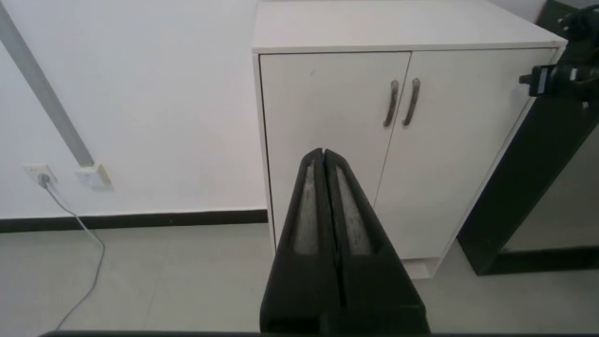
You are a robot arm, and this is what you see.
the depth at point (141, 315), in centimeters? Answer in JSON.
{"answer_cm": 89.5}
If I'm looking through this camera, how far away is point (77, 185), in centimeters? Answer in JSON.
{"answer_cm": 97.8}
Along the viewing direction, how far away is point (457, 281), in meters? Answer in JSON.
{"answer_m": 0.990}
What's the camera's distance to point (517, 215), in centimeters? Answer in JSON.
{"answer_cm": 79.7}
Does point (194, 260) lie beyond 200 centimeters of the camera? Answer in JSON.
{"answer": false}
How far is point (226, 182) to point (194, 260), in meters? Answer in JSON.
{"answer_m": 0.283}
